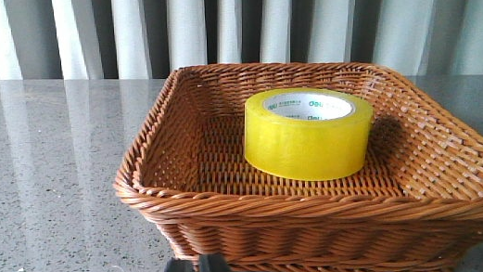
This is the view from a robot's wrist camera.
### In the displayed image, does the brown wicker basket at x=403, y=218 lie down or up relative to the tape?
Down.

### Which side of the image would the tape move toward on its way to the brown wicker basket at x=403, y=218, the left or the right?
Right.

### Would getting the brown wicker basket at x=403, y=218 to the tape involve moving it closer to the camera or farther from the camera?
Farther.

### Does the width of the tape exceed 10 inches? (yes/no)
No.

